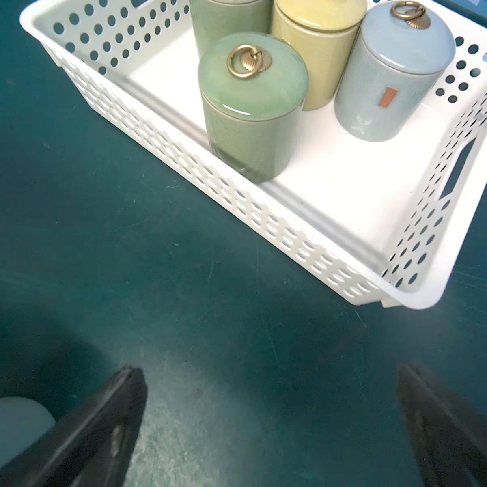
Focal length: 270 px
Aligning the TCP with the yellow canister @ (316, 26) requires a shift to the right.
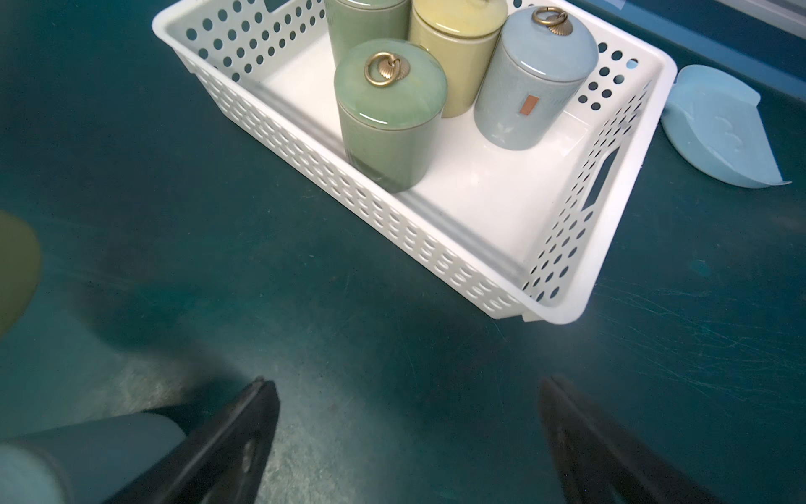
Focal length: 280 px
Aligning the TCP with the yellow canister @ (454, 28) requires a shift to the right.
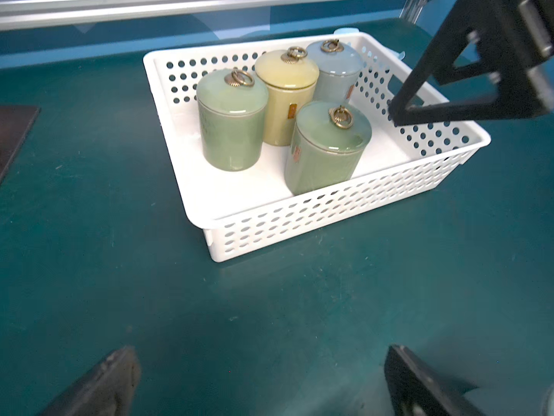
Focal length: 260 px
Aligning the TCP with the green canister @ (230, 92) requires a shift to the left.
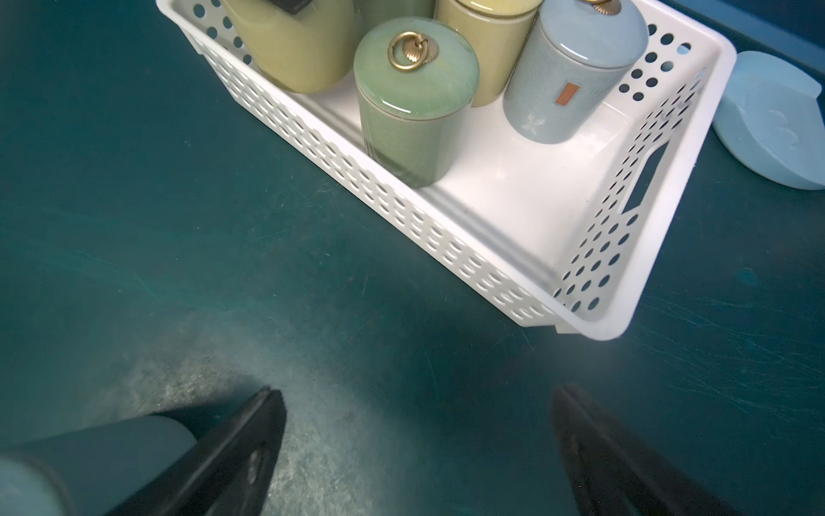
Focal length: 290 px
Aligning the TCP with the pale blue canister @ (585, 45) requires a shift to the right.
